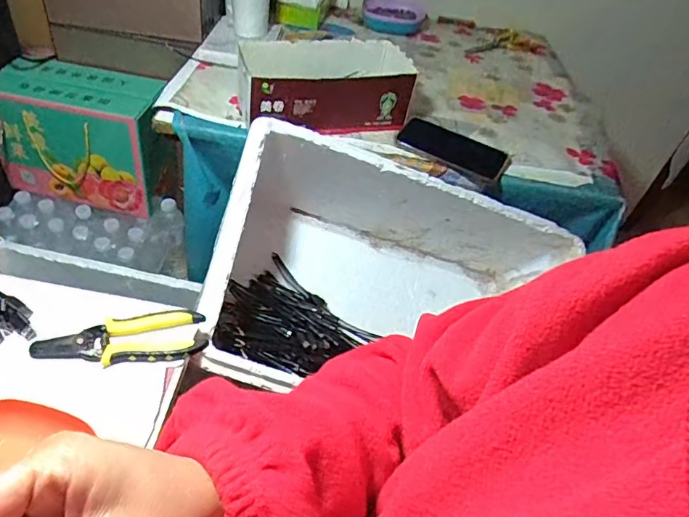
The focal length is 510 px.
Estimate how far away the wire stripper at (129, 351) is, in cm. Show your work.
Edges: (32, 358), (206, 333)
True span ≈ 17.9 cm
Span in pixels = √((206 - 32)² + (358 - 333)²) = 176 px
Distance = focal length · true span / span in pixels = 510 · 17.9 / 176 = 51.9 cm
